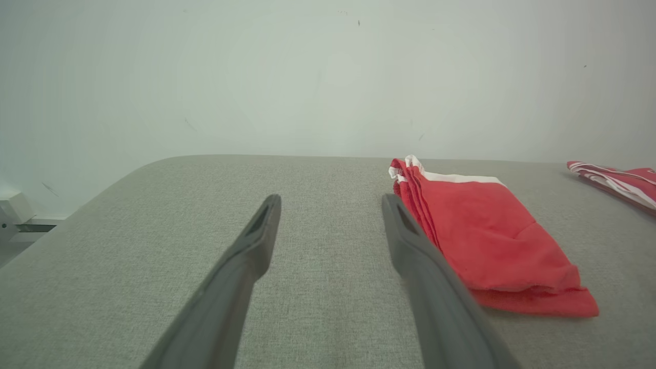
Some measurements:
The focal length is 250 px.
Tell me which of point x=303, y=278 and point x=134, y=208 is more distant from the lens.
Point x=134, y=208

Less than 30 centimeters from the camera: is that where point x=195, y=145 is?
Nope

Estimate how far point x=195, y=145 lies from point x=303, y=278 in the physical scene.
Approx. 55.2 centimeters

Has point x=486, y=77 got more than 90 centimeters of space between it and the camera?
Nope

Point x=595, y=136 — depth?
Approx. 66.1 centimeters

